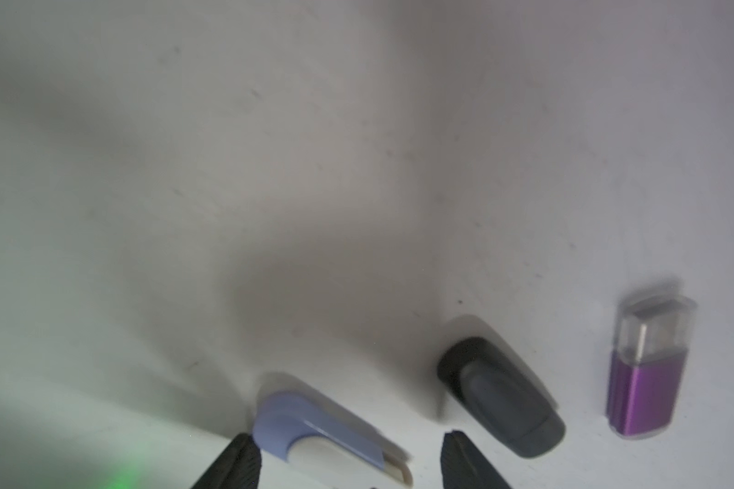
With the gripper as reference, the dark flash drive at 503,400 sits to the right.
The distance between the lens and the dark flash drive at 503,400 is 8.7 cm.
